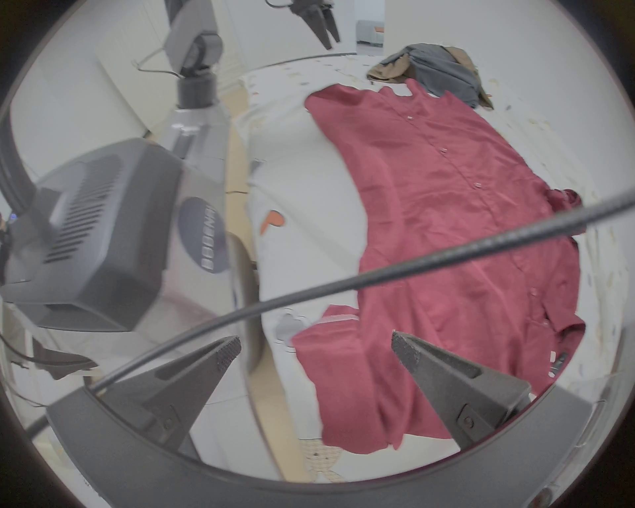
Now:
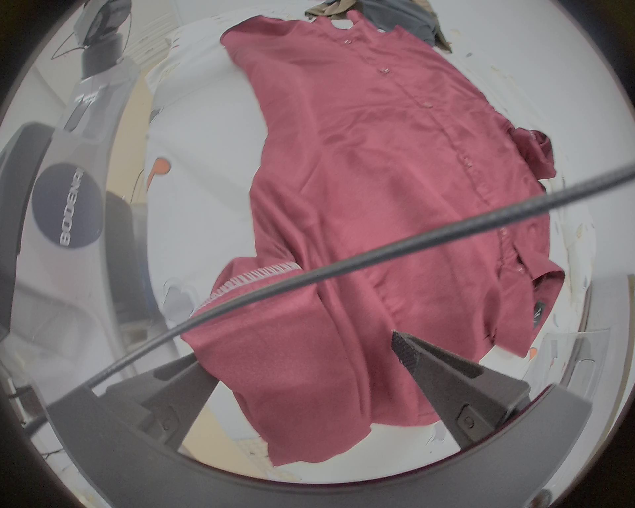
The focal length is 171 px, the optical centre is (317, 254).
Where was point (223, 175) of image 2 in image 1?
[333, 240]
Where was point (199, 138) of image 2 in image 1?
[309, 203]
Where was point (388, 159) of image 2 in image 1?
[448, 240]
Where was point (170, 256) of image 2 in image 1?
[286, 292]
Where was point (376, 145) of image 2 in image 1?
[440, 228]
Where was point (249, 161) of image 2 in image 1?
[352, 232]
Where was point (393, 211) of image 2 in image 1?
[451, 280]
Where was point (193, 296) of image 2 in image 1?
[304, 325]
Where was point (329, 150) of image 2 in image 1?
[409, 231]
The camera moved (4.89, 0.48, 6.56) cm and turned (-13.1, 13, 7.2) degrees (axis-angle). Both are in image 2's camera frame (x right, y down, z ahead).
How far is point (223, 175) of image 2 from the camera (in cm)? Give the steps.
Match in image 1: (333, 240)
Lens distortion: too large to triangulate
Depth by eye ≈ 12.6 cm
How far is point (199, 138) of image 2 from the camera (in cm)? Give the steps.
Match in image 1: (309, 203)
Lens distortion: too large to triangulate
Depth by eye ≈ 13.2 cm
